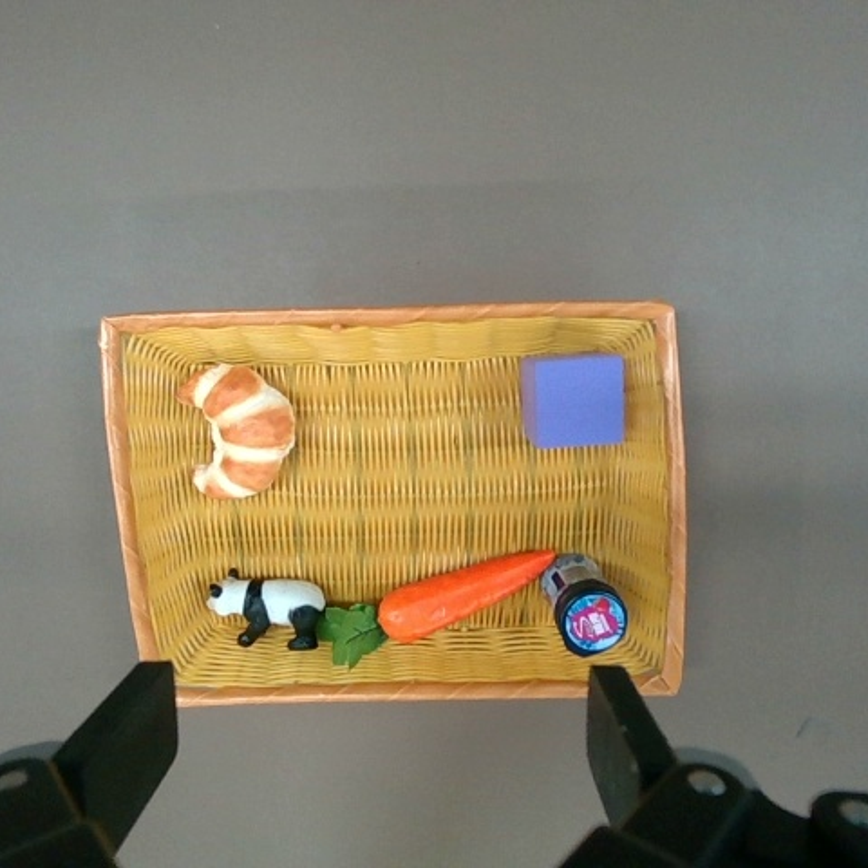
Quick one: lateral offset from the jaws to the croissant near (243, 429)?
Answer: Left by 12 centimetres.
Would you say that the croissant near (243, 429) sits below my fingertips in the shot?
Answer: No.
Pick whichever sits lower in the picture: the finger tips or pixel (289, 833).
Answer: Pixel (289, 833).
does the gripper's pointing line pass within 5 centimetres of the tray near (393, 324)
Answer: No.
